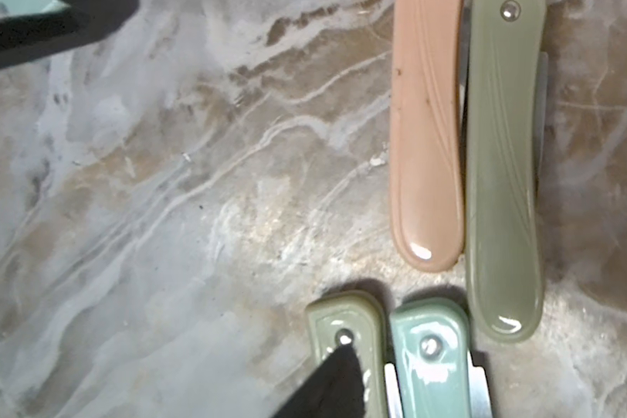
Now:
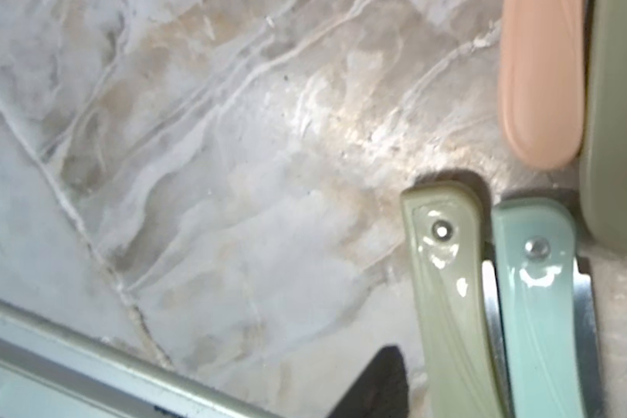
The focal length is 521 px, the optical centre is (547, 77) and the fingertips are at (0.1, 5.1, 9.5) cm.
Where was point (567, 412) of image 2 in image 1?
out of view
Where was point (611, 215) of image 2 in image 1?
[494, 309]
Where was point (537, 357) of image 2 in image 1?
out of view
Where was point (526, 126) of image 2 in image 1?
[415, 235]
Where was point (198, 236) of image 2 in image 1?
[113, 369]
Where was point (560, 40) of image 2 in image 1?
[439, 157]
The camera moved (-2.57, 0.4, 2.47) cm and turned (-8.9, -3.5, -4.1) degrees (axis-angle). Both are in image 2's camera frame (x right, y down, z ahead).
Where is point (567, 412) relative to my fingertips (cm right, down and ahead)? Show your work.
In image 1: out of view, so can't triangulate
Estimated depth ≈ 14.4 cm
Right of the camera ≈ 0.6 cm
Down from the camera ≈ 8.6 cm
From the fingertips = (right, down, depth) - fingertips = (0.6, 8.6, 14.4) - (0.1, 5.1, 9.5) = (0.5, 3.5, 4.9) cm
Between the fingers? no
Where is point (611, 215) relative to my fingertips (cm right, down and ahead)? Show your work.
In image 1: (494, 309)
Lens distortion: small
Corrected for the turn = (494, 309) rotated by (8.9, 3.5, 4.1) degrees = (515, 214)
Parallax in x = 515 - 611 = -96 px
Pixels from centre = 515 - 547 = -32 px
Depth = (focal length * move right - pixels from centre * move ahead) / parallax = (521 * (-2.57) - (-32) * 2.47) / (-96) = (-1338.97 - (-79.04)) / (-96) = -1259.93 / (-96) = 13.1 cm
Right of the camera ≈ 1.6 cm
Down from the camera ≈ 3.2 cm
From the fingertips = (right, down, depth) - fingertips = (1.6, 3.2, 13.1) - (0.1, 5.1, 9.5) = (1.5, -1.9, 3.6) cm
Between the fingers? no
